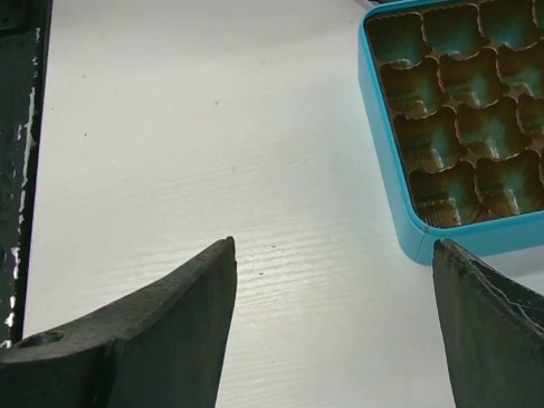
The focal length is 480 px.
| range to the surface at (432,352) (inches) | 12 |
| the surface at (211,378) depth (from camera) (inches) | 5 |
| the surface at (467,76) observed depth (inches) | 13 |
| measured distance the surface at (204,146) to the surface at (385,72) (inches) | 6 |
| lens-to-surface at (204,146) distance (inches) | 15 |
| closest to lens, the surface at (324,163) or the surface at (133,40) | surface at (324,163) |
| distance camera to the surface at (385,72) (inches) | 13 |
